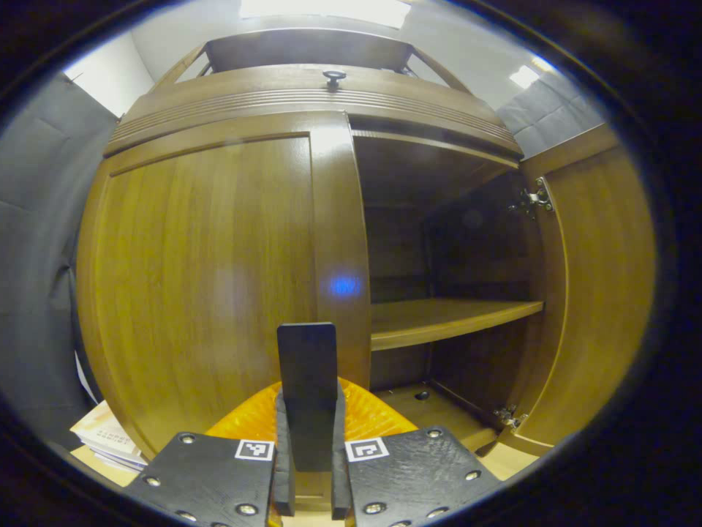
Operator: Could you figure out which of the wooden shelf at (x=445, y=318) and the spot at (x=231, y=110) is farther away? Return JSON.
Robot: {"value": "wooden shelf at (x=445, y=318)"}
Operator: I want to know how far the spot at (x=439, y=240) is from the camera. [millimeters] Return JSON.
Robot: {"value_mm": 593}
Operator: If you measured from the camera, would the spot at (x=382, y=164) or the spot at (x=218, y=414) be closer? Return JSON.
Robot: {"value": "spot at (x=218, y=414)"}
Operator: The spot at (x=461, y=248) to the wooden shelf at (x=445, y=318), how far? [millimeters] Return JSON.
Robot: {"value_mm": 292}
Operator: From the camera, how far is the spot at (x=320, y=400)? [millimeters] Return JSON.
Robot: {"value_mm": 118}
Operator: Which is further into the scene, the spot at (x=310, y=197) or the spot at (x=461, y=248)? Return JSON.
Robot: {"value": "spot at (x=461, y=248)"}
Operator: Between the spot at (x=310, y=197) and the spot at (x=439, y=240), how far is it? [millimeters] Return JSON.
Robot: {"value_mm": 485}
